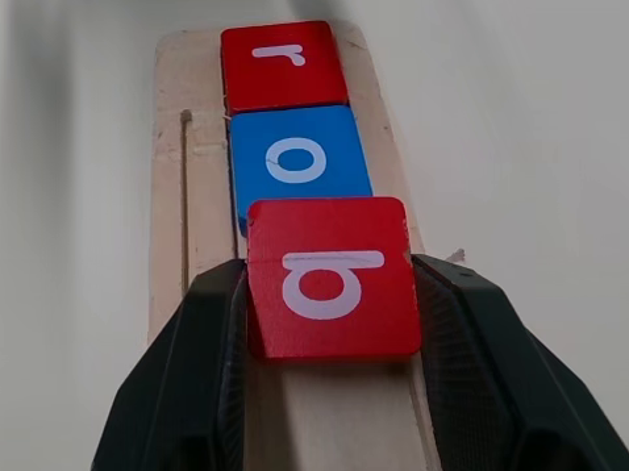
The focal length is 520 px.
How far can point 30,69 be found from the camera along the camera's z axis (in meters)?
0.152

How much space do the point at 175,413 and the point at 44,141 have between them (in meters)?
0.108

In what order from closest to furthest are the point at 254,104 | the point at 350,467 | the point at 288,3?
the point at 350,467 < the point at 254,104 < the point at 288,3

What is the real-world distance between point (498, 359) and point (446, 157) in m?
0.082

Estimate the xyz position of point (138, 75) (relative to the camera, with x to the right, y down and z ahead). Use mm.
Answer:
(-53, -48, 153)

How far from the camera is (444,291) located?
0.083m

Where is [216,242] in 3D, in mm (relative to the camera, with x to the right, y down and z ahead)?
(-21, 2, 111)

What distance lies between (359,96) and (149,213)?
0.204 ft

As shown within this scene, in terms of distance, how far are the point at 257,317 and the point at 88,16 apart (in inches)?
5.16

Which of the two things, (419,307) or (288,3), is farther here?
(288,3)

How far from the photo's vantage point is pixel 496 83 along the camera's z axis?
152mm

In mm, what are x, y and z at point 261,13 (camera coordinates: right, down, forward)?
(-17, -73, 167)

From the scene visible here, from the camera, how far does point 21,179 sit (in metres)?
0.132

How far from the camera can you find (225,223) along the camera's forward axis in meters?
0.114

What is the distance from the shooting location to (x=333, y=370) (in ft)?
0.306

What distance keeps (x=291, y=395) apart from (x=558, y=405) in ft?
0.149

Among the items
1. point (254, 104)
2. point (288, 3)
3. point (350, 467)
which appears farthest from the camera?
point (288, 3)

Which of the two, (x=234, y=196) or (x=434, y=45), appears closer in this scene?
(x=234, y=196)

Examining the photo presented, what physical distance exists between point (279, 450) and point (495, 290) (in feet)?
0.153

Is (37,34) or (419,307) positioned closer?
(419,307)

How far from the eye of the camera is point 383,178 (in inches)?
4.86

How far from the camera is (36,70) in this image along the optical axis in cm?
15.2

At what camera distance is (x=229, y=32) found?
0.136 meters
